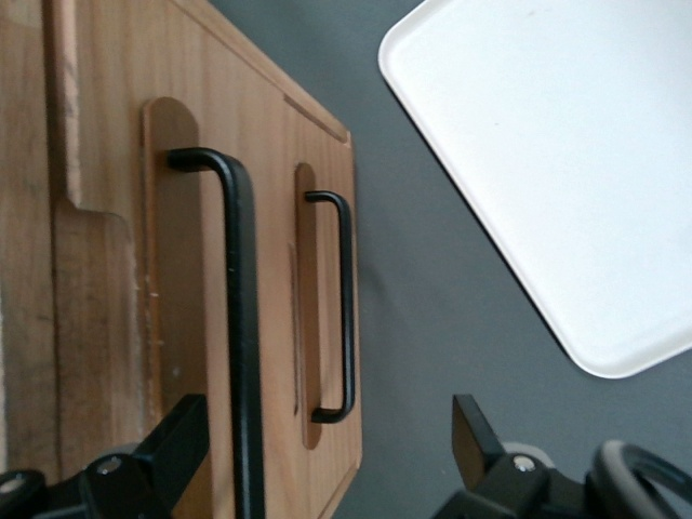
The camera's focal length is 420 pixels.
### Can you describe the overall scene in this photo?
A light wooden piece of furniture with two black handles stands on the left, against a grey surface. A white, flat, round-cornered object lies at the upper right. Black gripper parts are visible along the bottom edge.

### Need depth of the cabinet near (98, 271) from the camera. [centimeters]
Approximately 14.0 cm.

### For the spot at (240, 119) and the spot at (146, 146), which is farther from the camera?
The spot at (240, 119) is farther.

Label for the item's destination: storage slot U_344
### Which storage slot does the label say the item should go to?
Storage slot U_344

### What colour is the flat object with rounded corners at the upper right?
White

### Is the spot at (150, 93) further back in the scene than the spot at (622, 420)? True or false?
false

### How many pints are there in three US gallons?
There are 24 pints in three US gallons.

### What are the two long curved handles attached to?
They are attached to the front of the wooden furniture.

